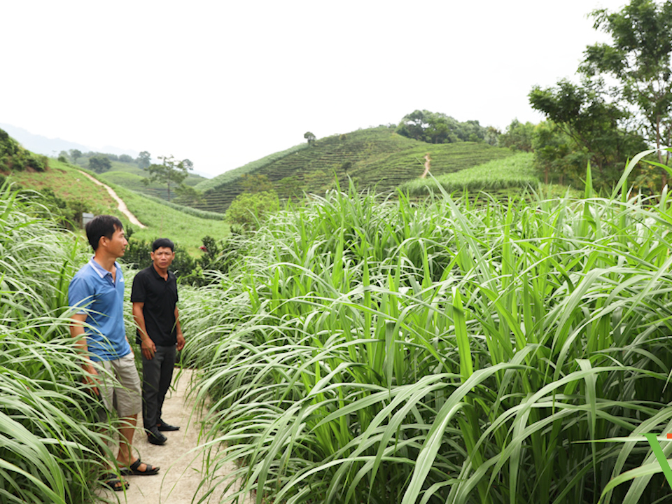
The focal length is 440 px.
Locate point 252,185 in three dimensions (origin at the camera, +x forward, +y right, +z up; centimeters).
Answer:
(3992, -733, 595)

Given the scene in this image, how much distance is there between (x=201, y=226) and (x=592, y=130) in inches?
926

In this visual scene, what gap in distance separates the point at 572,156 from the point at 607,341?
20.6 metres

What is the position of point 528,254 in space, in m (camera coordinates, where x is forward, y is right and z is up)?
(1.48, 0.67, -0.01)

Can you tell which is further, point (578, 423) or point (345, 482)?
point (345, 482)

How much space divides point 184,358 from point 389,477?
3.48m

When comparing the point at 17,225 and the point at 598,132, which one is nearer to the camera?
the point at 17,225

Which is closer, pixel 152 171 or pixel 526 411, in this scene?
pixel 526 411

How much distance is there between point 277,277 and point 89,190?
32641mm

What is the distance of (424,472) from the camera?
3.22 ft

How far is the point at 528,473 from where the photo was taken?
1.22m

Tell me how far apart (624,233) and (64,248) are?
12.1ft

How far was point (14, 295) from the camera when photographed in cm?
260

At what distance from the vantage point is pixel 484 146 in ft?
153

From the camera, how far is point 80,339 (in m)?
2.33

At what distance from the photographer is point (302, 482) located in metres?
1.71

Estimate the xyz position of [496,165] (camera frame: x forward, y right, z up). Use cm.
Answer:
(3409, 1275, 685)

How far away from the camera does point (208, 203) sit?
161 feet

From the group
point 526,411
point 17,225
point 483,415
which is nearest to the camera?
point 526,411

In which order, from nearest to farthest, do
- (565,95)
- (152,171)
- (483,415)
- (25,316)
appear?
(483,415)
(25,316)
(565,95)
(152,171)

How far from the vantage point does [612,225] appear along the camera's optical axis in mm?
1562

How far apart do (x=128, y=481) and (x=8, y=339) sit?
39.3 inches

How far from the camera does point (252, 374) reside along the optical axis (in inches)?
105
